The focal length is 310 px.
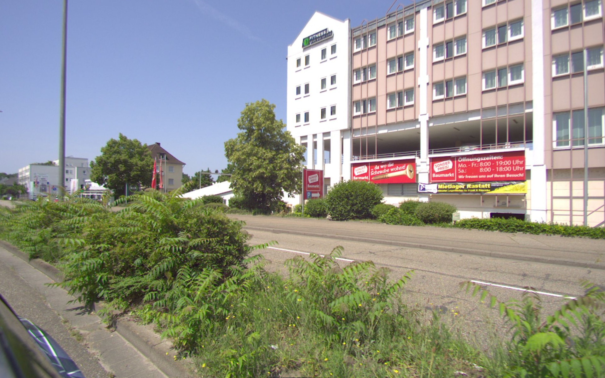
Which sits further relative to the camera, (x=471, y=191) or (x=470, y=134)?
(x=470, y=134)

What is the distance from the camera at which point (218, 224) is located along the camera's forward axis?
59.4ft

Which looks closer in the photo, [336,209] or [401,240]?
[401,240]

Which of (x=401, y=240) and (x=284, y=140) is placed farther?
(x=284, y=140)

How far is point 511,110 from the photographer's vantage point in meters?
20.9

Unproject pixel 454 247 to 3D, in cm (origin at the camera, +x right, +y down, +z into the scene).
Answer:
(474, 174, 950)

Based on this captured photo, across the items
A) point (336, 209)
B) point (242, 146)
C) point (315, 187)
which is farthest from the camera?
point (242, 146)

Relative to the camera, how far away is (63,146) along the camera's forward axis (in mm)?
9771

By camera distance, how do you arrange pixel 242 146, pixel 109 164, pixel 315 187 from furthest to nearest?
pixel 109 164 > pixel 242 146 > pixel 315 187

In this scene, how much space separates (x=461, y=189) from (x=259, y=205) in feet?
53.0

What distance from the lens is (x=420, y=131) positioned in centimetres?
2711

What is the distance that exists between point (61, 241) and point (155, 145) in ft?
242

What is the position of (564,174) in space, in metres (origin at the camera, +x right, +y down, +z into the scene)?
(16.29, -0.78, 19.21)

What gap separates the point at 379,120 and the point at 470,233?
16920mm

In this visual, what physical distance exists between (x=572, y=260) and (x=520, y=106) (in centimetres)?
1670

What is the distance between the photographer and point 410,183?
25.7 meters

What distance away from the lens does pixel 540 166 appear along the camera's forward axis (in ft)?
64.2

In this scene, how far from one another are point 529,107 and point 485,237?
14019mm

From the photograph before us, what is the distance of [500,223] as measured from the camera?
42.6 feet

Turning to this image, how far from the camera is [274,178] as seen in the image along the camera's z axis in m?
24.0

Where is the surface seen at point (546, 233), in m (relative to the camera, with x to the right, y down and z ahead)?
(9.40, 1.68, 11.87)

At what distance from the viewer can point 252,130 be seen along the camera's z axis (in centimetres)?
2566

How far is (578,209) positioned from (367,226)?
14.0 m
